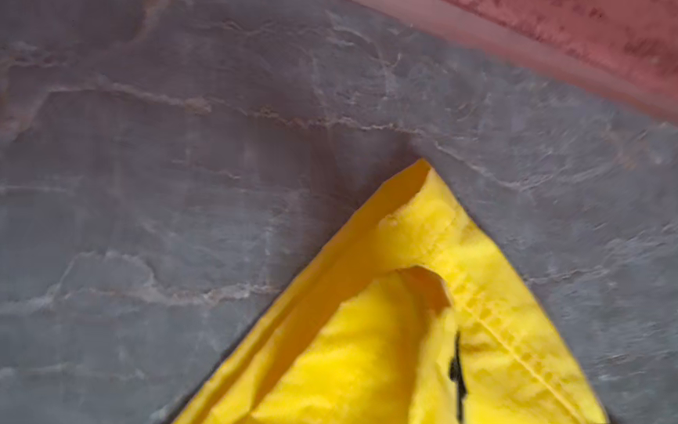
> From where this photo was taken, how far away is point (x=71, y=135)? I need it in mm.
195 millimeters.
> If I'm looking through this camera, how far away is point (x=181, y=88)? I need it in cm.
21.4 centimeters.
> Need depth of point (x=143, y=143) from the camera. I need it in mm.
204 millimeters.
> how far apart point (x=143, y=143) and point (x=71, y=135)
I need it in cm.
2.5 centimeters.
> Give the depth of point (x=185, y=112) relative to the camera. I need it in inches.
8.4 inches.
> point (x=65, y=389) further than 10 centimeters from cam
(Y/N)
Y.
